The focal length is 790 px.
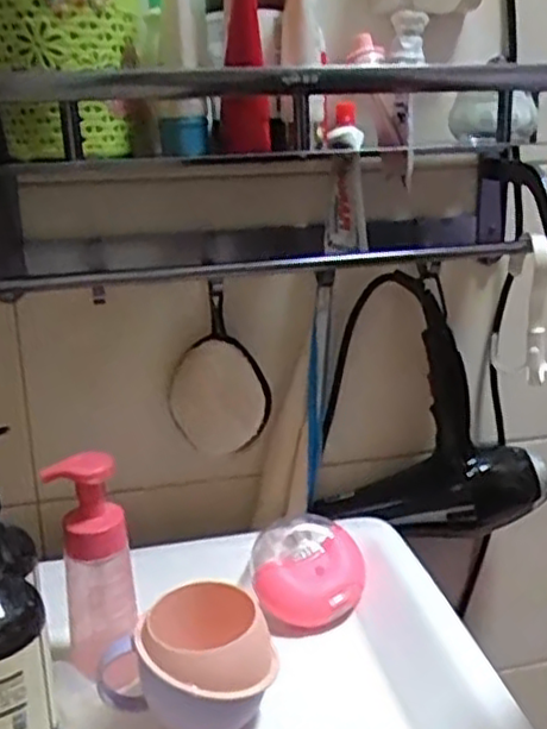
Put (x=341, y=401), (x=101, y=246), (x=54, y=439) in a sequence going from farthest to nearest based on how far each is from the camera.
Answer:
(x=54, y=439) → (x=341, y=401) → (x=101, y=246)

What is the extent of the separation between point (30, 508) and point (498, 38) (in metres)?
0.637

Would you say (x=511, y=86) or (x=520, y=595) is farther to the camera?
(x=520, y=595)

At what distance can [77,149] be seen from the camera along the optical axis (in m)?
0.594

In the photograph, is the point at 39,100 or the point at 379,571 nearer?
the point at 39,100

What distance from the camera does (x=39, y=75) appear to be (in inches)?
22.43

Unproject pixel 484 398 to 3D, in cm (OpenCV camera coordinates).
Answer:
(22.9, 3.7, 84.8)

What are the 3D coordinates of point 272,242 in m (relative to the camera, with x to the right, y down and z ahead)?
(0.000, -0.117, 0.750)

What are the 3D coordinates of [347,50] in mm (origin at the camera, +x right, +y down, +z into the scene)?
(64, -270, 666)

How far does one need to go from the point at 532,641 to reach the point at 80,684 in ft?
1.949

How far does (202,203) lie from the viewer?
739mm

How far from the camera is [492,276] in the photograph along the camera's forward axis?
2.664ft

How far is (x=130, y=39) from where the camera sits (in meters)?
0.609

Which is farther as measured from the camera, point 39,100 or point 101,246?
point 101,246

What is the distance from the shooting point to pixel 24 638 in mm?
514

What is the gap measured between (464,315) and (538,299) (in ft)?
0.479

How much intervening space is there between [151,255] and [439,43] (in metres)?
0.337

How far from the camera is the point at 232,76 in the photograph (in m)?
0.560

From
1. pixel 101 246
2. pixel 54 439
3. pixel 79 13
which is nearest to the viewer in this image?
pixel 79 13

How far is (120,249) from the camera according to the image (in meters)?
0.733

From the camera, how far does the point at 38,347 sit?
80.7 cm

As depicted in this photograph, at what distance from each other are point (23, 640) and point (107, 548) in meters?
0.096

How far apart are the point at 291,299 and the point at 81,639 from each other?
359 mm
